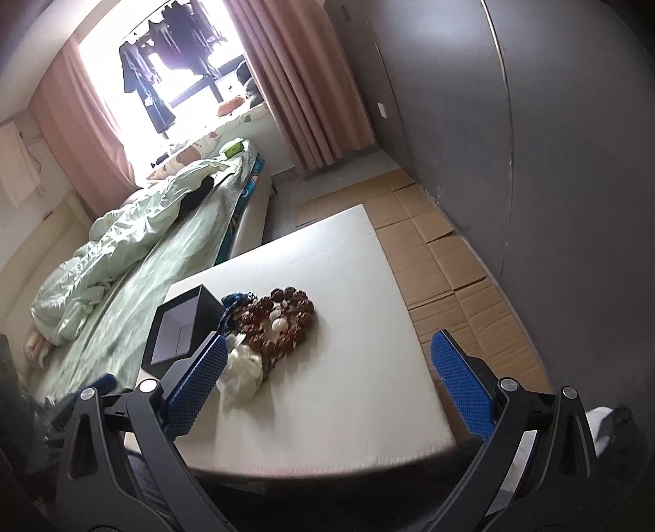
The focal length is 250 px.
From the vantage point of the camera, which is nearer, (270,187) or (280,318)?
(280,318)

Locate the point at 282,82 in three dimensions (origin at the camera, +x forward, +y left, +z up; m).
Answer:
(1.268, 0.291, 1.128)

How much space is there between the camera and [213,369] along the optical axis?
9.1 centimetres

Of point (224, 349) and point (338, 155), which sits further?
point (338, 155)

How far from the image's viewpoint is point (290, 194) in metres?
1.68

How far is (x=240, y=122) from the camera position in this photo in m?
1.53

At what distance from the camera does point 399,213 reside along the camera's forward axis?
1104 millimetres

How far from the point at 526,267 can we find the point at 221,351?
651 millimetres

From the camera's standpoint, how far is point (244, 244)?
3.168 feet

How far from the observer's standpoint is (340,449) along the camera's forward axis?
6.43 inches

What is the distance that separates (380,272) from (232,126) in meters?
1.76

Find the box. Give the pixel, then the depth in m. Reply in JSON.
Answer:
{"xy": [179, 327], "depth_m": 0.309}

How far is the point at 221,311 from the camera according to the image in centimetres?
33.2

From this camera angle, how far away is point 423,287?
784 millimetres

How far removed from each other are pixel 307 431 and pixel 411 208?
107.3 cm

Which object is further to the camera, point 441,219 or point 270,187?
point 270,187

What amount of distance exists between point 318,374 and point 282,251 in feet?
0.75

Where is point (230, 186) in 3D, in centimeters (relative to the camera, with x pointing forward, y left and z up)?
(99.9, 42.6, 32.8)
